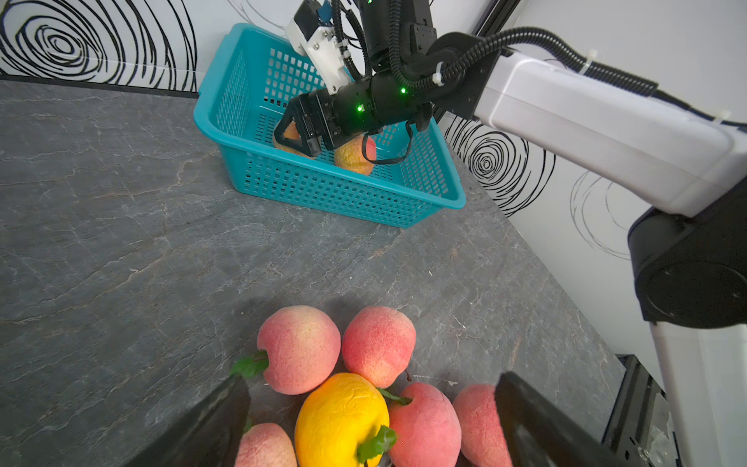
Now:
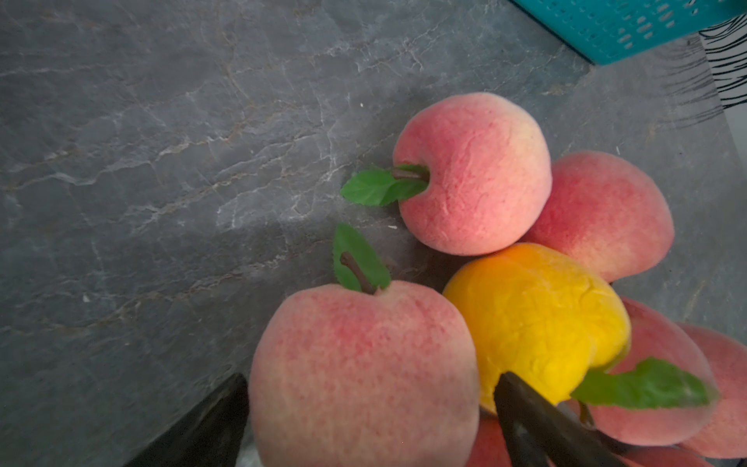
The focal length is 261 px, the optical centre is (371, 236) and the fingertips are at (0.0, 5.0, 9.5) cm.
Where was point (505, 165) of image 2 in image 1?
[296, 349]
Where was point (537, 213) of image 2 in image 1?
[327, 361]
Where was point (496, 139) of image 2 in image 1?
[290, 337]
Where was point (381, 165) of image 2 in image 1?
[249, 353]
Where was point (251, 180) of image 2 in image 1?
[169, 387]
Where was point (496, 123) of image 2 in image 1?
[290, 329]
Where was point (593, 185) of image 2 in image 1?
[363, 332]
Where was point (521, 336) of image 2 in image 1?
[316, 436]
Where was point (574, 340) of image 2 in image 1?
[339, 430]
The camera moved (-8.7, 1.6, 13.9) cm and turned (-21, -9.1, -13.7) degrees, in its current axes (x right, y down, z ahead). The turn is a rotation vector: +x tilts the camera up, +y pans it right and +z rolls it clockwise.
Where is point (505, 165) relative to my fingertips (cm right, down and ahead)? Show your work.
Match in image 1: (296, 349)
Lens distortion: small
Corrected for the turn = (296, 349) rotated by (21, 9.1, 13.7) degrees = (332, 232)
Parallax in x = 332 - 505 = -173 px
Pixels from centre = 332 - 371 = -39 px
Depth = (focal length · move right - pixels from centre · move ahead) / parallax = (261 · (-8.7) - (-39) · 13.9) / (-173) = (-2270.7 - (-542.1)) / (-173) = -1728.6 / (-173) = 10.0 cm
Right of the camera = (x - centre x) · depth / focal length = (505 - 371) · 10.0 / 261 = 5.1 cm
Down from the camera = (y - centre y) · depth / focal length = (165 - 236) · 10.0 / 261 = -2.7 cm
Offset = (right, down, depth) - fingertips = (5.1, -2.7, 10.0) - (0.0, 5.0, 9.5) = (5.1, -7.7, 0.5) cm
Between the fingers? no
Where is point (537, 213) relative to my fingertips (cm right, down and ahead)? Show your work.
Match in image 1: (327, 361)
Lens distortion: small
Corrected for the turn = (327, 361) rotated by (21, 9.1, 13.7) degrees = (356, 249)
Parallax in x = 356 - 537 = -181 px
Pixels from centre = 356 - 371 = -15 px
Depth = (focal length · move right - pixels from centre · move ahead) / parallax = (261 · (-8.7) - (-15) · 13.9) / (-181) = (-2270.7 - (-208.5)) / (-181) = -2062.2 / (-181) = 11.4 cm
Right of the camera = (x - centre x) · depth / focal length = (537 - 371) · 11.4 / 261 = 7.3 cm
Down from the camera = (y - centre y) · depth / focal length = (213 - 236) · 11.4 / 261 = -1.0 cm
Offset = (right, down, depth) - fingertips = (7.3, -1.0, 11.4) - (0.0, 5.0, 9.5) = (7.3, -6.0, 1.9) cm
Between the fingers? no
